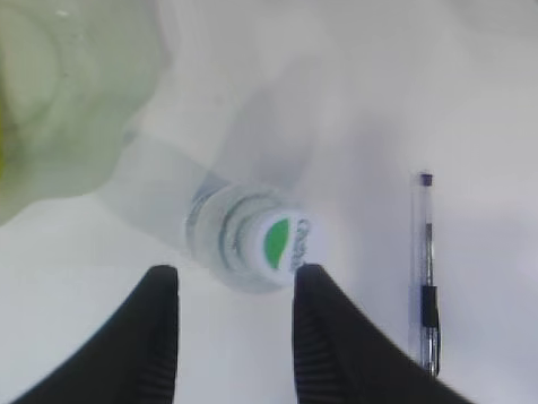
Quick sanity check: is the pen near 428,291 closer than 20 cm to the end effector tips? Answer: No
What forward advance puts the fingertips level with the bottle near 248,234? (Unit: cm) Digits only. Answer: 10.1
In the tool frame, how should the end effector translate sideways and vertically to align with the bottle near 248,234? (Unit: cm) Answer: right: 0.5; down: 3.8
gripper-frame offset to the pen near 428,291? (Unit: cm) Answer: right: 14.2; down: 16.3; forward: 24.6
